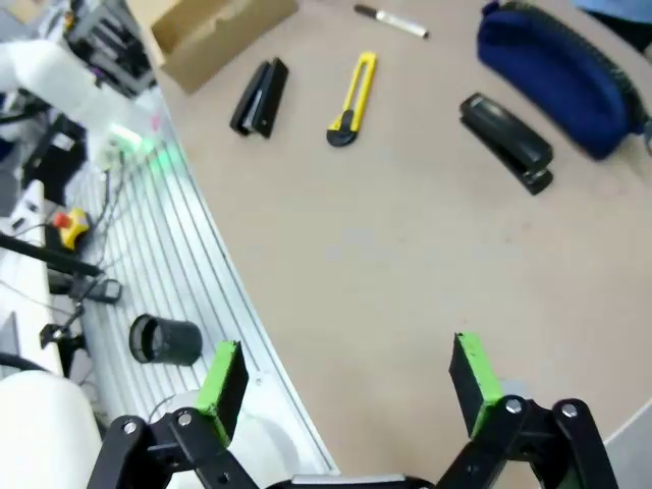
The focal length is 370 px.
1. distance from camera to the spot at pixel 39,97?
Maybe 61.8 cm.
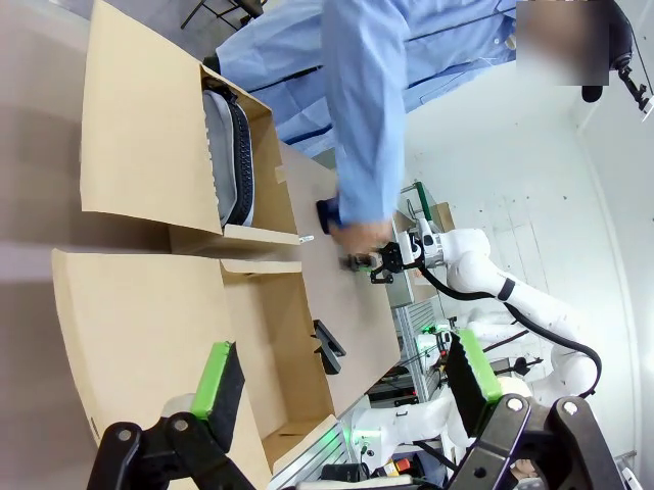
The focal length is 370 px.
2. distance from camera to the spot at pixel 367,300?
Maybe 102.1 cm.
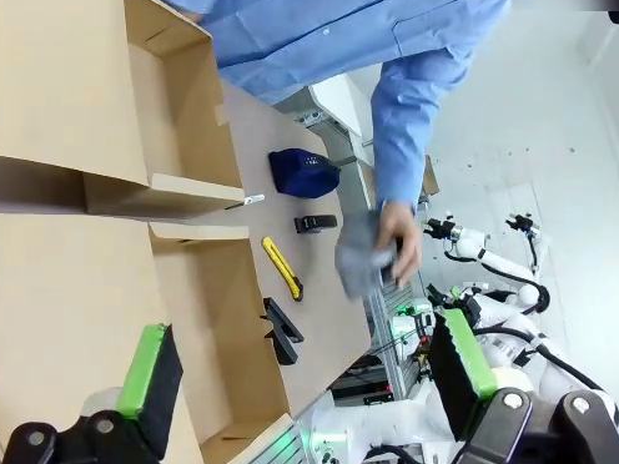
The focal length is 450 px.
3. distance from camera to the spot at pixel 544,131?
Maybe 316.2 cm.
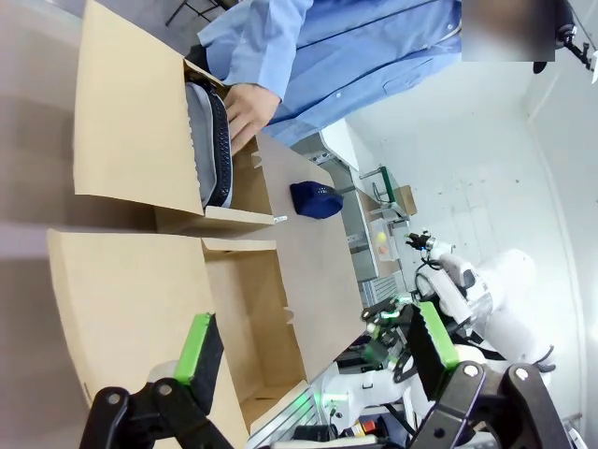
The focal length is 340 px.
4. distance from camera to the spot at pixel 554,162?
Maybe 268.6 cm.
